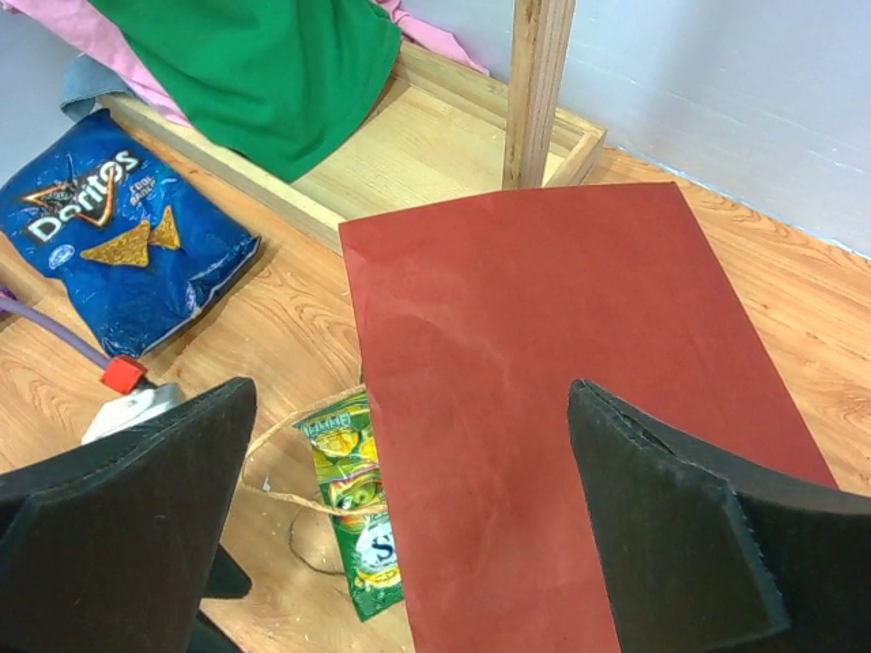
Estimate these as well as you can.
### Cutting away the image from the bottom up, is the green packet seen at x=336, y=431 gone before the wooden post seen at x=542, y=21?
Yes.

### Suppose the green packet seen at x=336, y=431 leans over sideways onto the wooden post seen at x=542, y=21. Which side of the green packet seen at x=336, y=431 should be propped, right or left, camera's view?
Right.

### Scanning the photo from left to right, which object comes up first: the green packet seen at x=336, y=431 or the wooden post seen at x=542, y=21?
The green packet.

